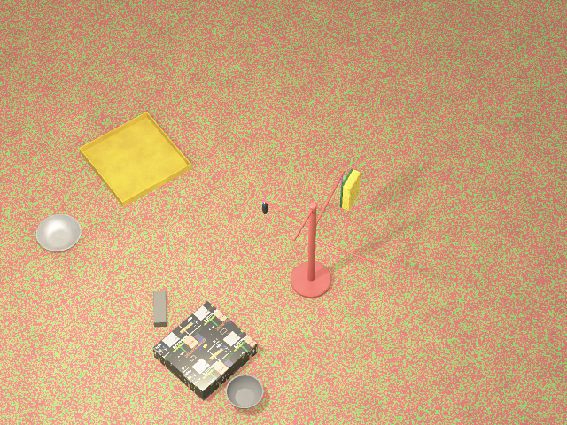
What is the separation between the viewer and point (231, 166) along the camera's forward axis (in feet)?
13.185

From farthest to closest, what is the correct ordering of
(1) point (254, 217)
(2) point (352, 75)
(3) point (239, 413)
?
1. (2) point (352, 75)
2. (1) point (254, 217)
3. (3) point (239, 413)

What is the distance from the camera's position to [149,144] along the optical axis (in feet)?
13.320

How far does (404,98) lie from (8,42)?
1.196 m

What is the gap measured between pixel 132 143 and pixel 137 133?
0.040 m

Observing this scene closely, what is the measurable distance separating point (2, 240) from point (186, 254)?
503 millimetres

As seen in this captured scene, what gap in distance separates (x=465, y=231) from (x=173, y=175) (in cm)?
82.1

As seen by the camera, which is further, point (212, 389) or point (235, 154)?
point (235, 154)

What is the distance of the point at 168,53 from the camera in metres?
4.260

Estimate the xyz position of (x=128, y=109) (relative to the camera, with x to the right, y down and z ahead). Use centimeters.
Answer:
(-44.7, -29.8, 413.8)

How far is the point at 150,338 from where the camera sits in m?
3.702

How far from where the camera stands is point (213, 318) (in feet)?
12.067

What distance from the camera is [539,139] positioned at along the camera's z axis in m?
4.074

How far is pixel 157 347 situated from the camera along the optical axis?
3.629m

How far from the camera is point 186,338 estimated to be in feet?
11.954

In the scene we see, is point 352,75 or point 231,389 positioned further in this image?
point 352,75

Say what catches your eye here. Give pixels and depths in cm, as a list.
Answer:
- sponge [350,189]: 372.0 cm
- block [159,308]: 372.5 cm

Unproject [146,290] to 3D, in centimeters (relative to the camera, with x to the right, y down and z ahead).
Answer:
(-36.2, 20.7, 378.5)
